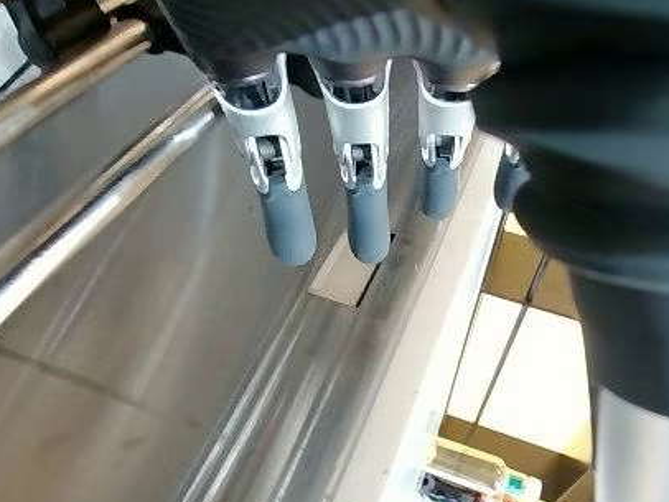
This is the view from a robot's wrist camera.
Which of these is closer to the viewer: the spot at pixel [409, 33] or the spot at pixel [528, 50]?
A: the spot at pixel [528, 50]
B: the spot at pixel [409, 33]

A

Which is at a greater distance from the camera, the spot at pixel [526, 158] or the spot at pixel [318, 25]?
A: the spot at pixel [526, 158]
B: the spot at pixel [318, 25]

B

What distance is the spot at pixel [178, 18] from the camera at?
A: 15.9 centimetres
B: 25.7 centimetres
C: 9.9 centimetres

C

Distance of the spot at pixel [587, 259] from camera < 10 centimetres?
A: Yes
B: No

A

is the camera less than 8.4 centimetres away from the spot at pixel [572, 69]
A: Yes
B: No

A

